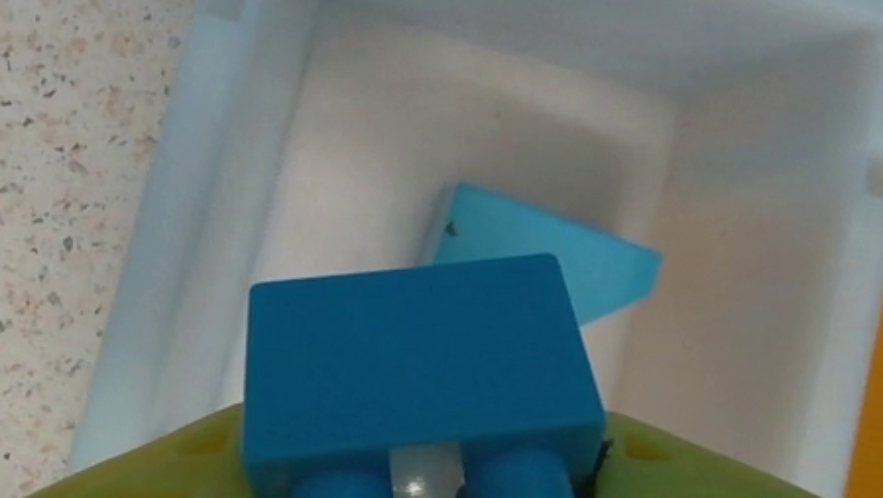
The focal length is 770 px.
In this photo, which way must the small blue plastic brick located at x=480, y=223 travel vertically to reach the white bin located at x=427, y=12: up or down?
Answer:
up
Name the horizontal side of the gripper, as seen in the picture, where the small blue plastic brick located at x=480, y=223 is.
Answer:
right
